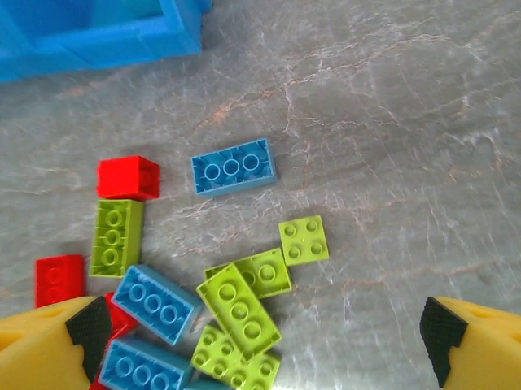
Prompt: If the gripper moved left, as seen from its wrist camera, would that carry it toward the light blue brick at 164,308?
A. yes B. no
Response: A. yes

Prompt: Which is safer from a crop that removes the bottom part of the photo, the light blue brick at 164,308 or the longer lime green brick at 116,249?
A. the longer lime green brick B. the light blue brick
Response: A. the longer lime green brick

Prompt: Is it wrong to say the small lime green brick at 216,357 isn't to the right of the longer lime green brick at 116,249?
A. no B. yes
Response: B. yes

Prompt: After a horizontal flip of this photo, the light blue brick at 164,308 would be on which side of the gripper: left or right?
A. left B. right
Response: B. right

Prompt: If you widened the canvas to add room next to the small lime green brick at 216,357 on the side away from the longer lime green brick at 116,249, which edge would you extend, left or right?
A. right B. left
Response: A. right

